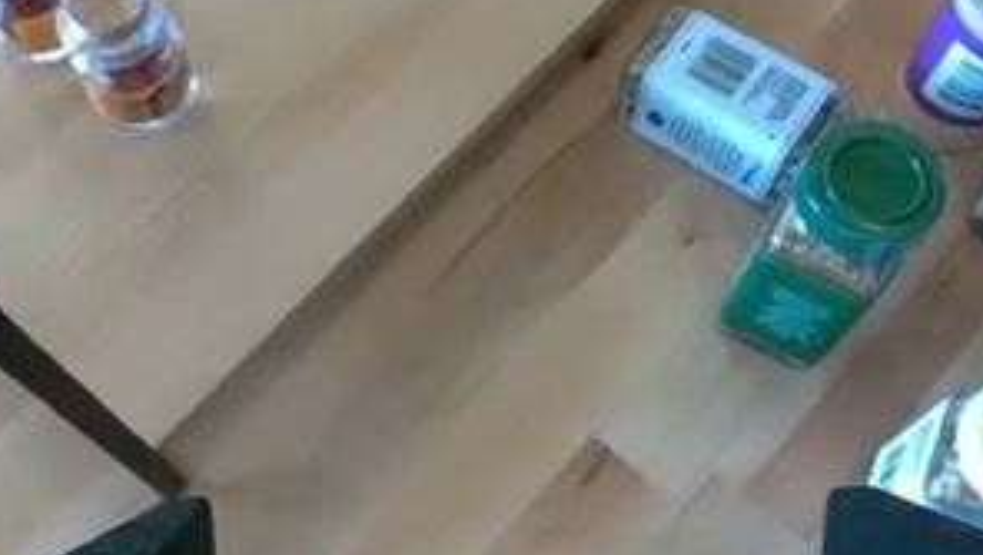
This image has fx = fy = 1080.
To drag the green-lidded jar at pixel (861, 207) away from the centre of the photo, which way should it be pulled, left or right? right
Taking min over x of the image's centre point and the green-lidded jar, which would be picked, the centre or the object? the centre
